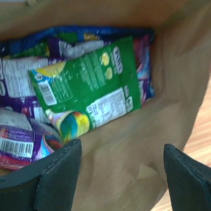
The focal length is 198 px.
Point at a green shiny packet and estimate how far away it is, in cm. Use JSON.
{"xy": [89, 90], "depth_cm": 31.2}
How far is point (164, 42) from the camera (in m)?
0.317
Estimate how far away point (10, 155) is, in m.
0.210
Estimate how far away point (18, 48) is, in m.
0.296
